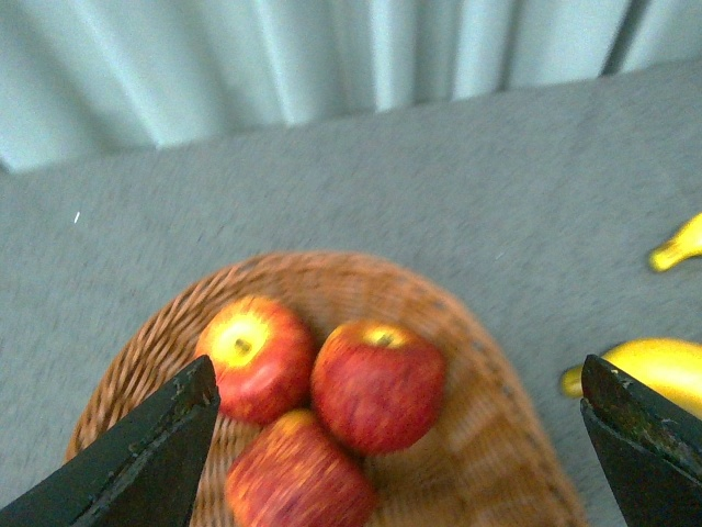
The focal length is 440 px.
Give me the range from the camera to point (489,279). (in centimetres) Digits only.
33.2

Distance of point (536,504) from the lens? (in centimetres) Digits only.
20.0

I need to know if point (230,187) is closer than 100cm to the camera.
Yes.

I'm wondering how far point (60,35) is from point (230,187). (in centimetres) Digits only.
20.0

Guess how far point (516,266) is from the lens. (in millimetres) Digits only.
337

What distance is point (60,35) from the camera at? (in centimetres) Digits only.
39.3

